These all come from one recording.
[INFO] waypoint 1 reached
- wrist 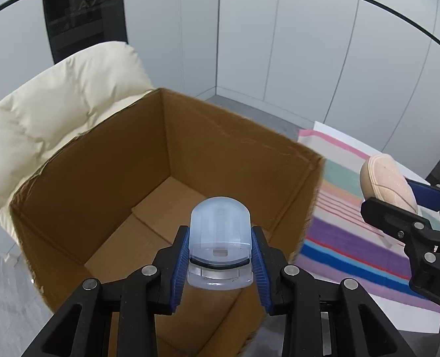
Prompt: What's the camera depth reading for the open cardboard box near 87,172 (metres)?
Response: 0.245 metres

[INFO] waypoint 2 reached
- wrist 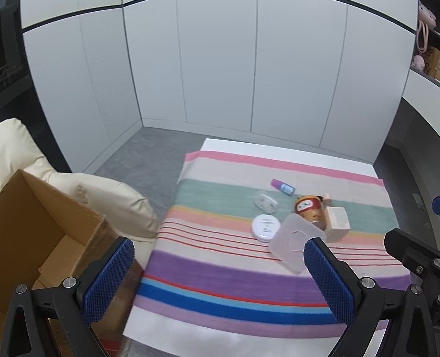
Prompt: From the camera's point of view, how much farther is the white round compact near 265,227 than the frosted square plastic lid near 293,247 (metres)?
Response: 0.053 metres

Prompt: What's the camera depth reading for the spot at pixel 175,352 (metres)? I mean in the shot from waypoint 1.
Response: 0.220 metres

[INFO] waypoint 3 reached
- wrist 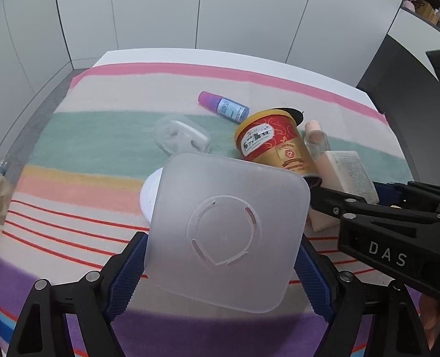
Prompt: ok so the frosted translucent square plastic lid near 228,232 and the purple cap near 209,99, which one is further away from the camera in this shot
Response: the purple cap

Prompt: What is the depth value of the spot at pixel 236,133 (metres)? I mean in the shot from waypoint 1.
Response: 0.284 metres

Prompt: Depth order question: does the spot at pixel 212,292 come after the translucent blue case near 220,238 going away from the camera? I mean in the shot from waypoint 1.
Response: yes

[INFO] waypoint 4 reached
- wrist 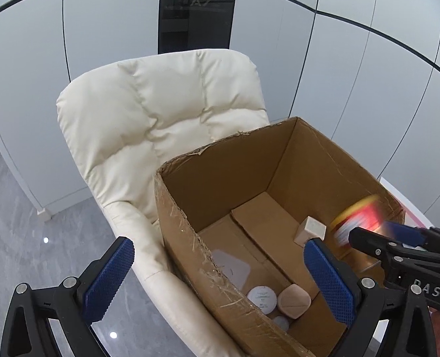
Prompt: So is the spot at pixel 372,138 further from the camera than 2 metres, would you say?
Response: no

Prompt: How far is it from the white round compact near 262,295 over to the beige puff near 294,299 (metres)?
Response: 0.068 metres

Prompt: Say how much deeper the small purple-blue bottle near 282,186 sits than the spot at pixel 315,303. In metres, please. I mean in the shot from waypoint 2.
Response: 0.173 metres

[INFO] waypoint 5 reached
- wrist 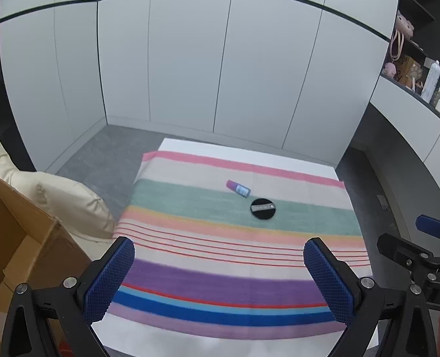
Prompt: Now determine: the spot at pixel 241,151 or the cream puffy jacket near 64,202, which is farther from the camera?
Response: the spot at pixel 241,151

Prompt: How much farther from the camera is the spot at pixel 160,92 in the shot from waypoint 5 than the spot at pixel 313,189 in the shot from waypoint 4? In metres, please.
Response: 0.801 metres

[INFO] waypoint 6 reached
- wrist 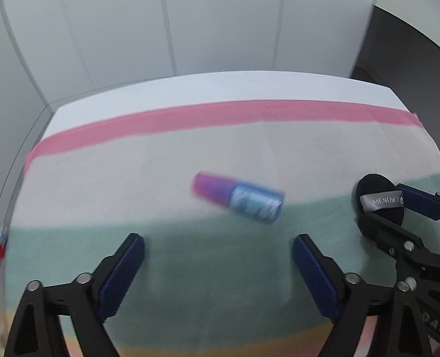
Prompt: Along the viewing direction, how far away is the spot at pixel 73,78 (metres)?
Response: 0.784 metres

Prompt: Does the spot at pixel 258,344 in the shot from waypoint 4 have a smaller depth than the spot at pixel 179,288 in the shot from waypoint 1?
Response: no

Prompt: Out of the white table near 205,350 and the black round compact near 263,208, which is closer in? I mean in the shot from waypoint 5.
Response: the white table

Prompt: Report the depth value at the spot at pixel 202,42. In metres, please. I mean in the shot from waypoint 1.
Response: 1.148 metres

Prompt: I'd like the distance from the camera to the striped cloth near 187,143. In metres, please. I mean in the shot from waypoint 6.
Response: 0.162 metres

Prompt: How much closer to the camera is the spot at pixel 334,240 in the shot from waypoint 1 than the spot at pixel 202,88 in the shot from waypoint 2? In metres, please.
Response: 0.876 metres

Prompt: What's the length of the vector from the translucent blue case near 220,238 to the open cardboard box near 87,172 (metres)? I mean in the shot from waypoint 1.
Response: 0.238 metres

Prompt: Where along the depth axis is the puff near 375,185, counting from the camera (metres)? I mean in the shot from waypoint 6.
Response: 0.127 metres

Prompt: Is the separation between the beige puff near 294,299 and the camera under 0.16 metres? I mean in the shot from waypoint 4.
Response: no

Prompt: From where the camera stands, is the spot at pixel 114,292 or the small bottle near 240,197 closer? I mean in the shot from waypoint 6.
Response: the spot at pixel 114,292

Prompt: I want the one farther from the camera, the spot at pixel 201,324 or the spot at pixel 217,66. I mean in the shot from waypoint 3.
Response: the spot at pixel 217,66

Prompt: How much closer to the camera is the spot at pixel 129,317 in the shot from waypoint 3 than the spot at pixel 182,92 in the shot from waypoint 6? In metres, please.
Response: 0.091 metres

